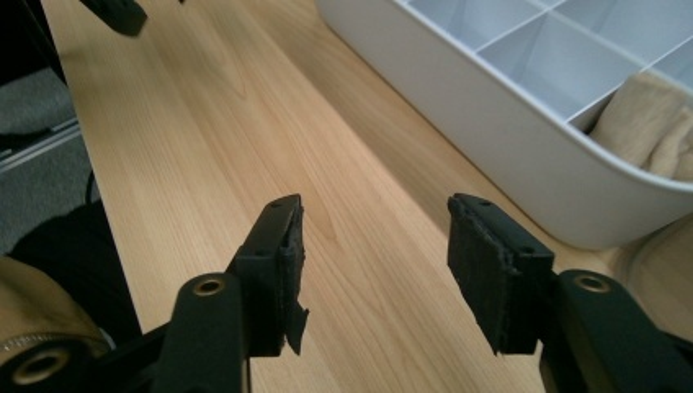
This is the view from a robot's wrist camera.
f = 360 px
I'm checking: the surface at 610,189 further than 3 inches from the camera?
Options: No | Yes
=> Yes
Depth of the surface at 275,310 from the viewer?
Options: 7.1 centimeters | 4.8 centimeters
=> 7.1 centimeters
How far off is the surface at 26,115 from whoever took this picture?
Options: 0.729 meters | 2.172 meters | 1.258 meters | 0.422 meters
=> 1.258 meters
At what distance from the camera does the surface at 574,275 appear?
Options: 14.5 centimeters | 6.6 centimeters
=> 6.6 centimeters
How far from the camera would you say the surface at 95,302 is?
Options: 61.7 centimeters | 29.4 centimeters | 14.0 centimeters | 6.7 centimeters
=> 29.4 centimeters
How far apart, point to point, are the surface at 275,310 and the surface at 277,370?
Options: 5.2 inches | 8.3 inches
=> 5.2 inches
